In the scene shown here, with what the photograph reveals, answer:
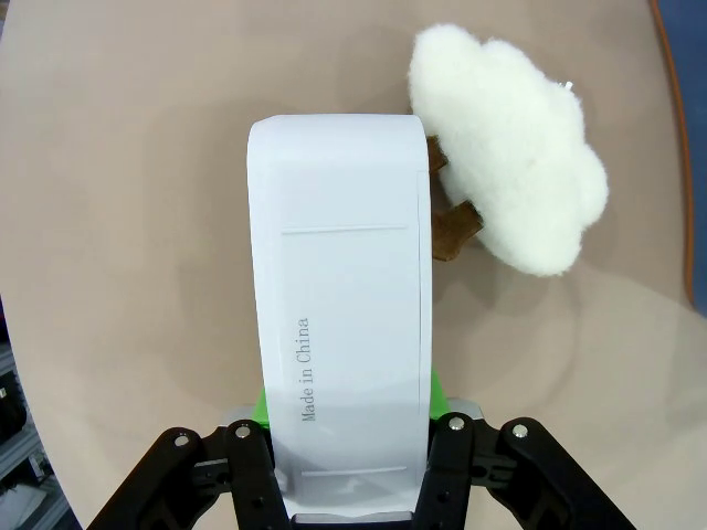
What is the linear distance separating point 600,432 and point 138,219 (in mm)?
276

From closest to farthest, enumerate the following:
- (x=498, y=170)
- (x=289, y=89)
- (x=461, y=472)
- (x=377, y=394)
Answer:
(x=461, y=472) → (x=377, y=394) → (x=498, y=170) → (x=289, y=89)

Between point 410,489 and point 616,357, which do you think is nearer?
point 410,489

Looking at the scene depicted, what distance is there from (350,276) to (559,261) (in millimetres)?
89

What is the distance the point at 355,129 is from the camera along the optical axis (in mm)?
100

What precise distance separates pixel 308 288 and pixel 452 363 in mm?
107

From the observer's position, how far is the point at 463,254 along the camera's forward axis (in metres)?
0.174

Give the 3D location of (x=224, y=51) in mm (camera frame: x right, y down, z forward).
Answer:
(-59, -100, 158)

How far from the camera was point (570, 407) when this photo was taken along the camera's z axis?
189 millimetres

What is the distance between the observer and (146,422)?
7.32 inches

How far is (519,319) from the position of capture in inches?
7.07

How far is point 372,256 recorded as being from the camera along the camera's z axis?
0.101m

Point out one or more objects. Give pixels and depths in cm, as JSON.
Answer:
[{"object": "plush", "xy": [508, 166], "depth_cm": 12.8}, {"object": "clock", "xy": [337, 320], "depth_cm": 10.3}]

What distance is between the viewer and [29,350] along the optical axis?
0.179 m

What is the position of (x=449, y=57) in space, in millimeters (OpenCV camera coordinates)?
(35, -77, 128)

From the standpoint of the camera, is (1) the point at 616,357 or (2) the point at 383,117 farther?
(1) the point at 616,357

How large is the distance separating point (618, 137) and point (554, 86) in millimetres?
65

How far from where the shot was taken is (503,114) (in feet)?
0.414
